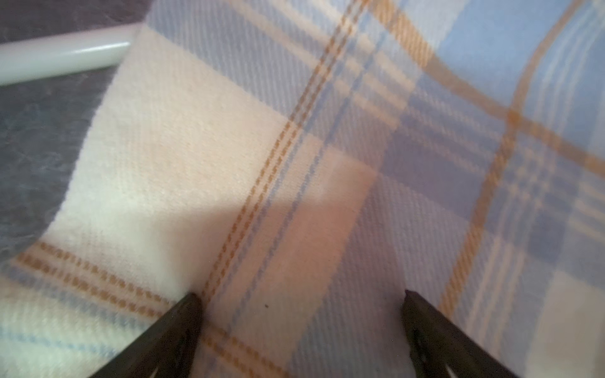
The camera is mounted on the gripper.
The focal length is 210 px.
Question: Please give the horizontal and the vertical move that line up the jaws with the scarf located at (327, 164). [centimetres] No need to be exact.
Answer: Right: 1 cm and up: 5 cm.

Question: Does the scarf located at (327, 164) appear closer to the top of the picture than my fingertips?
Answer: Yes.

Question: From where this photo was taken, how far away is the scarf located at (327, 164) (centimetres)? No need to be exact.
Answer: Approximately 10 cm.

